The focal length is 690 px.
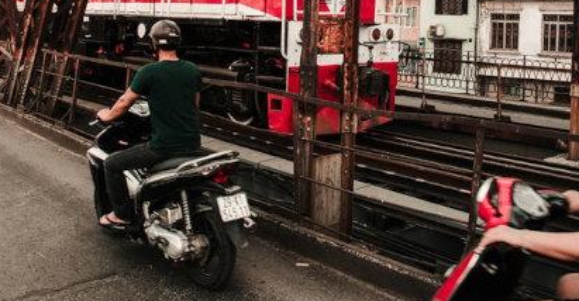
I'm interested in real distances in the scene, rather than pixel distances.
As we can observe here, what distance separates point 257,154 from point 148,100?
9.36 ft

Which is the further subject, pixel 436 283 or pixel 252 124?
pixel 252 124

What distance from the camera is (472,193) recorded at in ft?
14.4

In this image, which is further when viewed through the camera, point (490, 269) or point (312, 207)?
point (312, 207)

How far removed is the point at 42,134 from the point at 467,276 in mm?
8414

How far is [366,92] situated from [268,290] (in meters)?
4.89

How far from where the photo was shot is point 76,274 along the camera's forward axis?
16.4ft

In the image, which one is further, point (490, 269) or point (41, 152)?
point (41, 152)

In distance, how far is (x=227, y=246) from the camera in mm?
4577

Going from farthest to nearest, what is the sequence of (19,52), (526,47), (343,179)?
(526,47) → (19,52) → (343,179)

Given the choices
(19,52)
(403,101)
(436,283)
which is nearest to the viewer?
(436,283)

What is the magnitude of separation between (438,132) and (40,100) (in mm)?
6017

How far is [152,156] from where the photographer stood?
507cm

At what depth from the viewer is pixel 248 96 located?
9677 mm

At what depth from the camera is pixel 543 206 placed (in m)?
2.18

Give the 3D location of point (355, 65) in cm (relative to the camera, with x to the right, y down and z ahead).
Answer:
(56, -71, 573)

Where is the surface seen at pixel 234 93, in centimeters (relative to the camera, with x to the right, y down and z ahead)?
(-76, -81, 992)

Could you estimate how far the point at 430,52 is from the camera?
1305 inches

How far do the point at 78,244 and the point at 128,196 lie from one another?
78 cm

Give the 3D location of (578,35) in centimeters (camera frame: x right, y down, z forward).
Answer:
(366, -146, 843)

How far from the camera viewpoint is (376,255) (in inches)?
193

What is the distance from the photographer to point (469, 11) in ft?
104

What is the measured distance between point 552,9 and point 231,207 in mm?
27405
